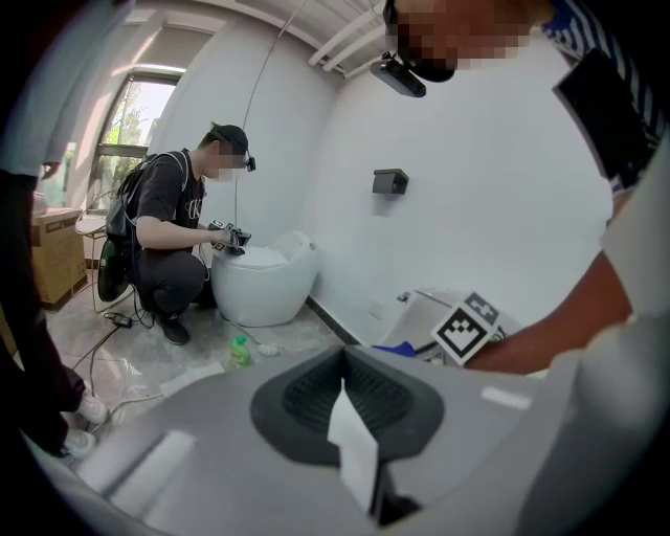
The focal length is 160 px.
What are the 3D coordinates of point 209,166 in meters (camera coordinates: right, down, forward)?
(-0.636, -0.499, 0.572)

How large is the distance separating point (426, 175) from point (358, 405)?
980 millimetres

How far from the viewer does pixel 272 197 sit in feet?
4.70

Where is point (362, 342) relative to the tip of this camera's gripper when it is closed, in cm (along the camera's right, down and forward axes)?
(14.9, 43.1, 83.6)

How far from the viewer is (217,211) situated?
3.875ft

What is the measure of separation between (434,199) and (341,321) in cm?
97.1

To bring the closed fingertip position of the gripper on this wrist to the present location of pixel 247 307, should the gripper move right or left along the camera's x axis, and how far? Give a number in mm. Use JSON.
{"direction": "left", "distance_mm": 539}

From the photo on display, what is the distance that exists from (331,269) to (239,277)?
0.67 m

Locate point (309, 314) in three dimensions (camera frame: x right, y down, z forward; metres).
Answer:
(-0.242, 0.395, 1.272)

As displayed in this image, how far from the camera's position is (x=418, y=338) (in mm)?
392

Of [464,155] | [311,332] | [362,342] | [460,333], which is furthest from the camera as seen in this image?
[311,332]

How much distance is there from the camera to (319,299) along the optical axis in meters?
1.31

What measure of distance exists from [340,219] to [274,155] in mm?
979

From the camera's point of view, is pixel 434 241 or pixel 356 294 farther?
pixel 356 294

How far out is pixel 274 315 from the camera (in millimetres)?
951

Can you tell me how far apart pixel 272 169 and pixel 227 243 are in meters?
1.09

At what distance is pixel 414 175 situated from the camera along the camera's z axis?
0.76 m

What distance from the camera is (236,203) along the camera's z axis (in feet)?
4.13

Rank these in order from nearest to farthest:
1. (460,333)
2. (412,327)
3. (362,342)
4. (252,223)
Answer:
(460,333) < (412,327) < (362,342) < (252,223)

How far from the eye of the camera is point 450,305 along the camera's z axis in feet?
1.18

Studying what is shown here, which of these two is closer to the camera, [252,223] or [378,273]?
[378,273]

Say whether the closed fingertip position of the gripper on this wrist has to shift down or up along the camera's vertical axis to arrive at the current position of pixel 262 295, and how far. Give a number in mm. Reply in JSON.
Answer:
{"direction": "down", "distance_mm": 109}

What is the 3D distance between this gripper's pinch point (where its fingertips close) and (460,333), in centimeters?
17.7

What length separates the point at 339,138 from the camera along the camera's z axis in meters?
1.24

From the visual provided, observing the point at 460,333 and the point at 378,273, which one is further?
the point at 378,273

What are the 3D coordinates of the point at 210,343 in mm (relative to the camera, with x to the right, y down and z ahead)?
(-685, 412, 662)

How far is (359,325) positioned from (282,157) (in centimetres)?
167.4
